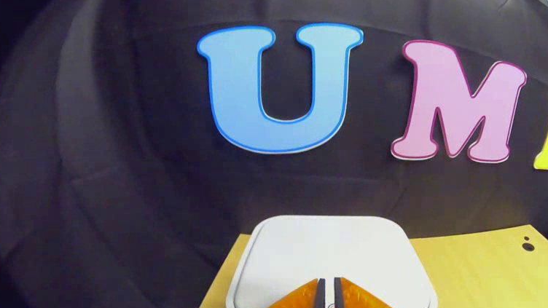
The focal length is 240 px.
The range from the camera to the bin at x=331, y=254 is 24 cm.
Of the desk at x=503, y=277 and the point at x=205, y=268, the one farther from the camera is the point at x=205, y=268.
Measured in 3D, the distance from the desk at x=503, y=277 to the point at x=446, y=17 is 81 cm.
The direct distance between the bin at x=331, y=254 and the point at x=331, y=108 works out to 33 cm.
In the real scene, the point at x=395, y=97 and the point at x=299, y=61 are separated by 22 cm, point to point.
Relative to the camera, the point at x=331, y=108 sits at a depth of 46 cm.
